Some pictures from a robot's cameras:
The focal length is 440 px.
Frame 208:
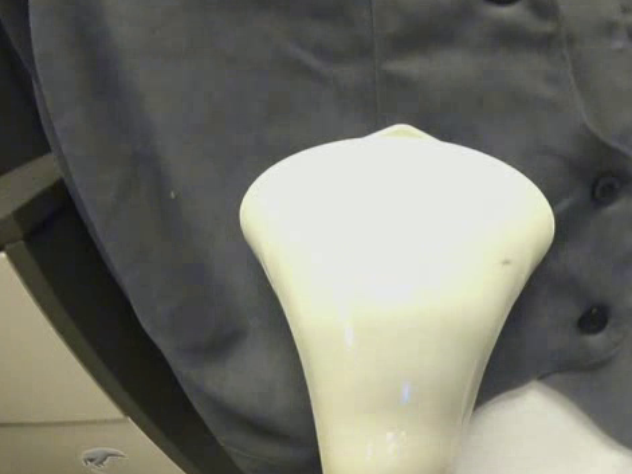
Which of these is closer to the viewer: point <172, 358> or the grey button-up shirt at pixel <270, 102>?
The grey button-up shirt at pixel <270, 102>.
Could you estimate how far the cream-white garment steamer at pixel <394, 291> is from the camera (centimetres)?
About 12.2 centimeters.
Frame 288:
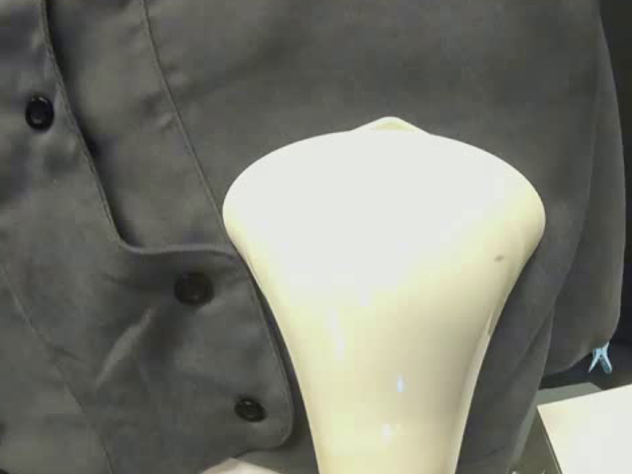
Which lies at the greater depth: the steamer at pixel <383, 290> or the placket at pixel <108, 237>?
The placket.
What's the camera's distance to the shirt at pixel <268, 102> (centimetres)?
About 16.2 centimeters.
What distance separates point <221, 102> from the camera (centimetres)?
About 16.2 centimeters.
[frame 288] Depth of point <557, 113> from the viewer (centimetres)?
About 14.8 centimeters.
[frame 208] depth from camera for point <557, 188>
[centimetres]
About 16.6 centimeters.
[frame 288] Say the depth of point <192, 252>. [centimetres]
About 18.1 centimeters.
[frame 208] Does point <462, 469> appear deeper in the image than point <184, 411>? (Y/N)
N.
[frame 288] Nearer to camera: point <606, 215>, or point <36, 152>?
Point <36, 152>.
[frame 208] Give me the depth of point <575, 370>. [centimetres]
About 20.1 centimeters.
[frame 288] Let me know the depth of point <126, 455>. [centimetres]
About 22.4 centimeters.
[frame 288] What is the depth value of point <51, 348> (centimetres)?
About 19.7 centimeters.
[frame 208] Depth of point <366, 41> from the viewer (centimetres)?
About 15.9 centimeters.
